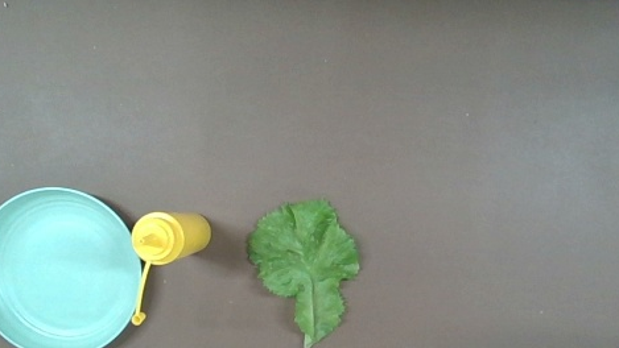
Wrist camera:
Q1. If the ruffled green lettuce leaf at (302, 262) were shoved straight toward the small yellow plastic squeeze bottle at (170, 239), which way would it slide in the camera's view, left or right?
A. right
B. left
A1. B

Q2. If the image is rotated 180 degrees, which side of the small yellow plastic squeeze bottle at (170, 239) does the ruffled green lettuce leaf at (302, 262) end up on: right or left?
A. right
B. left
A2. B

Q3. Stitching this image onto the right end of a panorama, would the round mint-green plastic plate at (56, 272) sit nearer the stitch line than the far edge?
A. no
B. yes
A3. B

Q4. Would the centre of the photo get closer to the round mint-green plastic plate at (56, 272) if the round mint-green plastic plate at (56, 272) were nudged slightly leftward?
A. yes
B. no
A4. B

